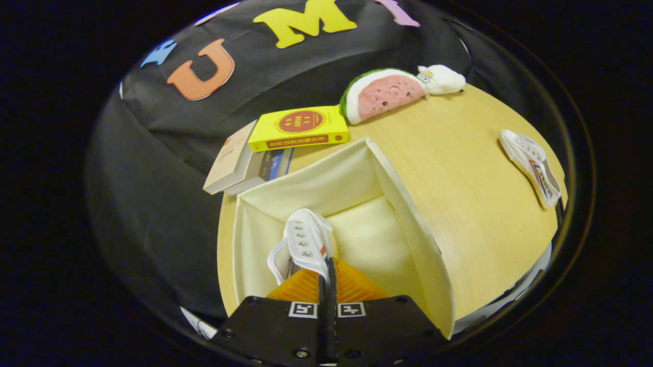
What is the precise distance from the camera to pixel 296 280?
102 mm

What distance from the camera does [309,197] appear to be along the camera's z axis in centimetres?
21.7

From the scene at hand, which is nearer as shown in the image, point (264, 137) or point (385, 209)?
point (385, 209)

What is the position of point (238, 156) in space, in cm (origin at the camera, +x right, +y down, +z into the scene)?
(-24.6, -9.1, 37.9)

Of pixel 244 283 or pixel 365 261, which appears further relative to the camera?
pixel 365 261

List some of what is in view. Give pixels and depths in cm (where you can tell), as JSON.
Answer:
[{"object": "yellow book", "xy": [298, 128], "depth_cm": 40.7}, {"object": "white canvas shoe", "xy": [306, 242]}, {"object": "cream storage box", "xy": [408, 214]}, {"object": "small white plush", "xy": [441, 80]}, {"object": "watermelon-slice plush", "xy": [382, 94], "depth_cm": 36.4}, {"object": "table", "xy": [474, 214]}]

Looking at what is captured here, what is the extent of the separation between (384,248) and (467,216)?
0.166 m

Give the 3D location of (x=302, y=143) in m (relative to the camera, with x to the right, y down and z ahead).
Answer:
(-0.075, -0.126, 0.413)

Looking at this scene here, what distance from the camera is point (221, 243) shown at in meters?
0.374

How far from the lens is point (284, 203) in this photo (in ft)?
0.710

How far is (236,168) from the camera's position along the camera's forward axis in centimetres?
35.9

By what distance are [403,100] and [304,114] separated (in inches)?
11.95

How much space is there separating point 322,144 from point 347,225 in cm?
27.8

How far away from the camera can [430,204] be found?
256 millimetres

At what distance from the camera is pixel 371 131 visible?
421 millimetres

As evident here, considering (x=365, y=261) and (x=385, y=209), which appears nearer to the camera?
(x=365, y=261)

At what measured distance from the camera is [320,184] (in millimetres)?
198

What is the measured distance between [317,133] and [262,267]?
35.3 cm
